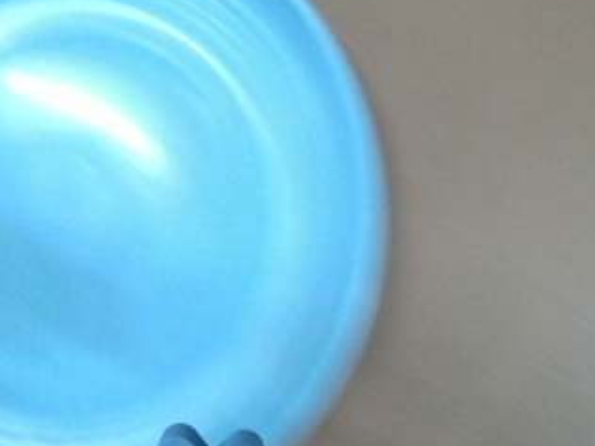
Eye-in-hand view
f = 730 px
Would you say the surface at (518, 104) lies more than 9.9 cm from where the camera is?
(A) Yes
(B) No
(A) Yes
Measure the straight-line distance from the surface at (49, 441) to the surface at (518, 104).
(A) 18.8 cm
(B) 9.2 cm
(A) 18.8 cm
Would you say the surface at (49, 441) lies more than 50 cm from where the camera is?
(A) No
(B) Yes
(A) No
